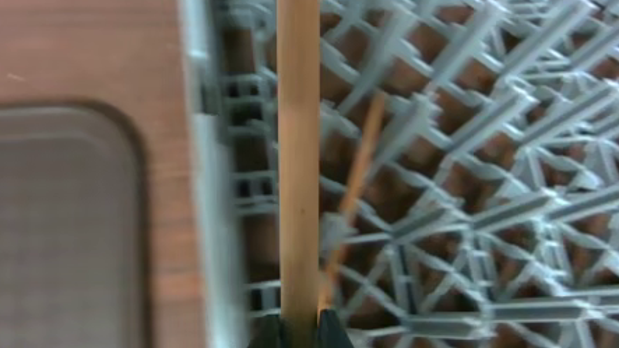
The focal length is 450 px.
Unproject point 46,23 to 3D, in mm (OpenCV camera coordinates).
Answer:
(-181, -104, 306)

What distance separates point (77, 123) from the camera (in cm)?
28.1

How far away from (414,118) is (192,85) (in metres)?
0.112

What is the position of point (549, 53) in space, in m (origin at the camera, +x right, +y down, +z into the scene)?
(0.173, -0.087, 0.335)

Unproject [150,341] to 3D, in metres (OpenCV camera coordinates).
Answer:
(-0.091, 0.096, 0.253)

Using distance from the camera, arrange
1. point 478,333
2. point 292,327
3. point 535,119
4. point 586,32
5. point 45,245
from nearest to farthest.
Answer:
point 292,327 → point 478,333 → point 45,245 → point 535,119 → point 586,32

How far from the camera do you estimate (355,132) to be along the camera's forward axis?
0.298 metres

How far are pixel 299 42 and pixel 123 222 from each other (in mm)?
221

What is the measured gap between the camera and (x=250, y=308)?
0.851ft

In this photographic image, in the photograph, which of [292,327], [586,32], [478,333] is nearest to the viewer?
[292,327]

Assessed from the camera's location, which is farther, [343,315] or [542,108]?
[542,108]

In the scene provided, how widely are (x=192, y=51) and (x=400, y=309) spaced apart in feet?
0.601

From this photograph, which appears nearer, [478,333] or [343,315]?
[478,333]

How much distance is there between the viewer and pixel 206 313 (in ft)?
0.864

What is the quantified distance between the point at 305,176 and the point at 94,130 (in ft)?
0.777

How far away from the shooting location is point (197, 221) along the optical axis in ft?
0.916

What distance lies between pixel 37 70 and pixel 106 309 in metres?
0.165

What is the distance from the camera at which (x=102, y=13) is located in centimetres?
31.4

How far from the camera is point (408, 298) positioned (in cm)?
27.2

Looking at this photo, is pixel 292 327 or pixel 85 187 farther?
pixel 85 187

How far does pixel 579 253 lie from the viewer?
0.972 feet

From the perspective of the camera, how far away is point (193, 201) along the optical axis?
0.928ft

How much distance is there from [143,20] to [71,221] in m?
0.148
